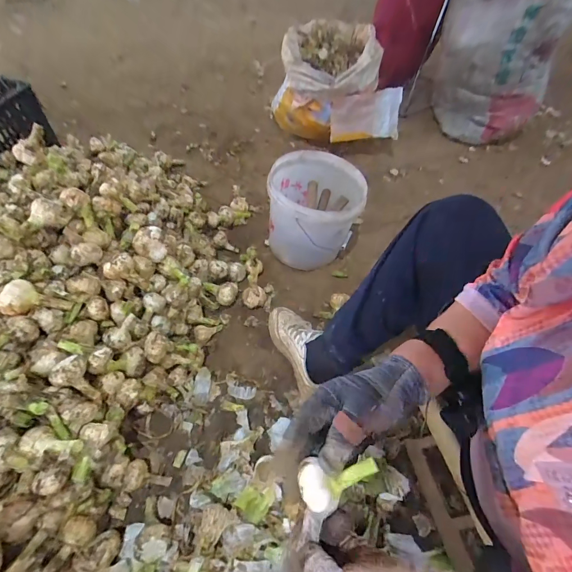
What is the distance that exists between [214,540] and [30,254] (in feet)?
2.00

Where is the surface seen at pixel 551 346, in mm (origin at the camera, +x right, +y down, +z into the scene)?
(206, 47, 256)

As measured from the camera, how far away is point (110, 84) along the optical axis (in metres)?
1.35

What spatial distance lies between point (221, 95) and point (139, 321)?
1.03 meters

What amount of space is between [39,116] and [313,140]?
32.52 inches

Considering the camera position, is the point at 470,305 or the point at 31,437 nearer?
the point at 470,305

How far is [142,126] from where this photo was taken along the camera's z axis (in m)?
1.22

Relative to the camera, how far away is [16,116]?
876 millimetres

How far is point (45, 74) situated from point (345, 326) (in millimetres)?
1606

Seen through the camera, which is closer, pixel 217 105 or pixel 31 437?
pixel 31 437

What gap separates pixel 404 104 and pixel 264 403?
120.1 centimetres

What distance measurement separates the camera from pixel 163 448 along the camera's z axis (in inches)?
24.95

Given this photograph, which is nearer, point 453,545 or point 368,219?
point 453,545

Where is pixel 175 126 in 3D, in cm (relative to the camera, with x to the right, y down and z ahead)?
(-40.7, -58.9, 121.5)

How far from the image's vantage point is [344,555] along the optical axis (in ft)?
0.93

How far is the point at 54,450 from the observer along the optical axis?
0.49m

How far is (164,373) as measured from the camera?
685mm

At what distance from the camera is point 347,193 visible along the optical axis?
920 millimetres

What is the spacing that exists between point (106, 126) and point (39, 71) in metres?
0.42

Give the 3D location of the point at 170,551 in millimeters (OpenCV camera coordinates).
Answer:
(-184, 422, 524)

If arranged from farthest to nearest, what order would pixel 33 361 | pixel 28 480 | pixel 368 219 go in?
pixel 368 219 → pixel 33 361 → pixel 28 480

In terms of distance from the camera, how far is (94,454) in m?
0.53

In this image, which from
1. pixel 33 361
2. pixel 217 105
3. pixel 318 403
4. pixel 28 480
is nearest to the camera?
pixel 318 403
